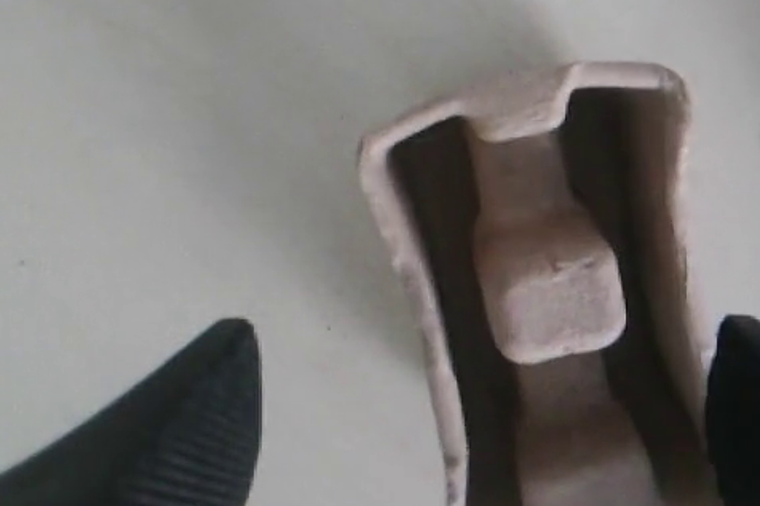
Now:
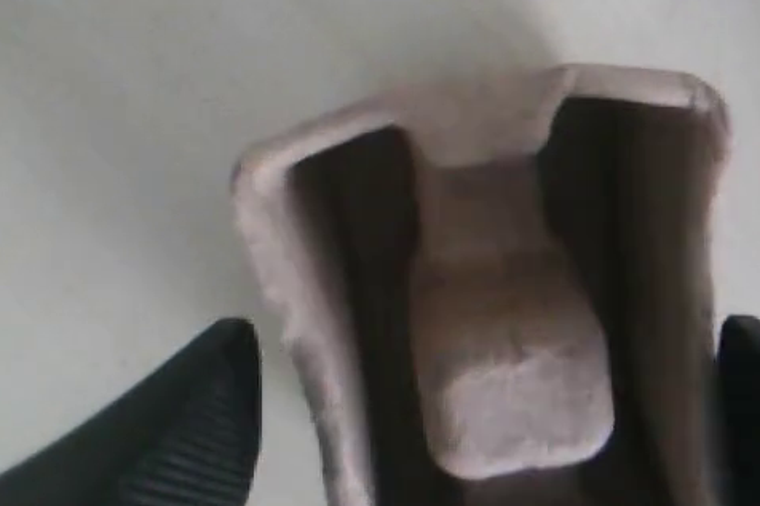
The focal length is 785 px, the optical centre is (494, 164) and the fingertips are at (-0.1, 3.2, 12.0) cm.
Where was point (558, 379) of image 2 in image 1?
[583, 285]
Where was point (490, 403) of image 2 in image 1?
[537, 305]
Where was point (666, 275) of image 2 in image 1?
[659, 215]
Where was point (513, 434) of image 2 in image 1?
[555, 327]
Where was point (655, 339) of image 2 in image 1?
[657, 269]
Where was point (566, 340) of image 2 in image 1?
[587, 257]
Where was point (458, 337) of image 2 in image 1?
[512, 260]
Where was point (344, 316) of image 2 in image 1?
[426, 260]
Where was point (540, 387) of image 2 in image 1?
[571, 291]
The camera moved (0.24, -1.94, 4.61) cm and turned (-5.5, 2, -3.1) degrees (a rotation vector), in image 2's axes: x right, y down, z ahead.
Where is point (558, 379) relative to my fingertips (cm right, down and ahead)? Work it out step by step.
Match in image 1: (583, 285)
Lens distortion: small
Corrected for the turn = (583, 285) rotated by (5.5, -2, 3.1) degrees = (550, 212)
Disparity in y = 212 − 379 = -167 px
Pixels from centre = 212 − 164 = 48 px
Depth = (focal length × move down − pixels from centre × move ahead) / disparity = (785 × (-1.94) − 48 × 4.61) / (-167) = (-1522.9 − 221.28) / (-167) = -1744.18 / (-167) = 10.4 cm
Right of the camera = (x − centre x) × depth / focal length = (558 − 494) × 10.4 / 785 = 0.8 cm
Down from the camera = (y − centre y) × depth / focal length = (379 − 164) × 10.4 / 785 = 2.8 cm
From the fingertips = (right, down, depth) − fingertips = (0.8, 2.8, 10.4) − (-0.1, 3.2, 12.0) = (0.9, -0.4, -1.6) cm
Would closing now pinch that exact spot? yes
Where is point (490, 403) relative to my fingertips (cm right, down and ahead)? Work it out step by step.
Match in image 1: (537, 305)
Lens distortion: small
Corrected for the turn = (537, 305) rotated by (5.5, -2, 3.1) degrees = (504, 230)
Disparity in y = 230 − 403 = -173 px
Pixels from centre = 230 − 164 = 66 px
Depth = (focal length × move down − pixels from centre × move ahead) / disparity = (785 × (-1.94) − 66 × 4.61) / (-173) = (-1522.9 − 304.26) / (-173) = -1827.16 / (-173) = 10.6 cm
Right of the camera = (x − centre x) × depth / focal length = (490 − 494) × 10.6 / 785 = -0.1 cm
Down from the camera = (y − centre y) × depth / focal length = (403 − 164) × 10.6 / 785 = 3.2 cm
From the fingertips = (right, down, depth) − fingertips = (-0.1, 3.2, 10.6) − (-0.1, 3.2, 12.0) = (0.0, 0.0, -1.4) cm
Would closing now pinch that exact spot? yes
